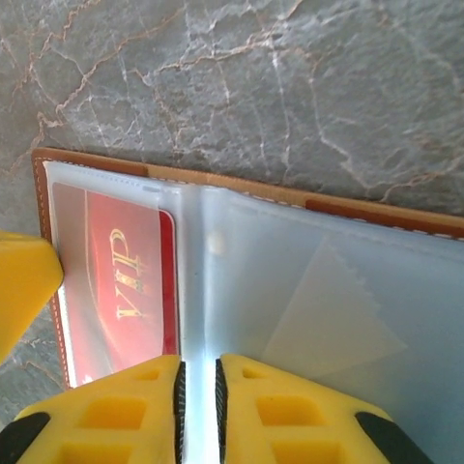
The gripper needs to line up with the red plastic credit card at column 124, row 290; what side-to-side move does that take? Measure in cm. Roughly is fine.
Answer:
Left by 2 cm.
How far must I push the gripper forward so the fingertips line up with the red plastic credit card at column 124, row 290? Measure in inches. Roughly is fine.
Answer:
Approx. 1 in.
